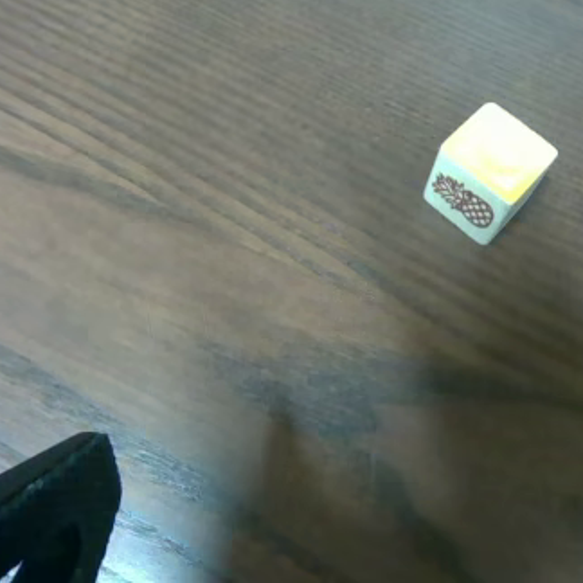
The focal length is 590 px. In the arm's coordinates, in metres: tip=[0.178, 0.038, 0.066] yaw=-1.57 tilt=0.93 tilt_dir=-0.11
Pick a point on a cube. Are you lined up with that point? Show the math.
Cube: pixel (493, 161)
Where the gripper would land if lowered vertically: (337, 502)
Error right in the image ≈ 0.043 m
Error up in the image ≈ 0.098 m
Image right, in the arm's axes = (cos(yaw), sin(yaw)) = (cos(-1.57), sin(-1.57)) = (0.001, -1.000)
Image up, in the arm's axes = (-sin(yaw), cos(yaw)) = (1.000, 0.001)
Move = error right × image right + error up × image up = 0.043 × (0.001, -1.000) + 0.098 × (1.000, 0.001) = (0.098, -0.043) m
New position = tip + move = (0.178, 0.038) + (0.098, -0.043) = (0.276, -0.005) m
Distance to move = √(0.098² + (-0.043)²) = 0.107 m
Lined up (within 0.02 m)? 0.107 ≥ 0.02, so no
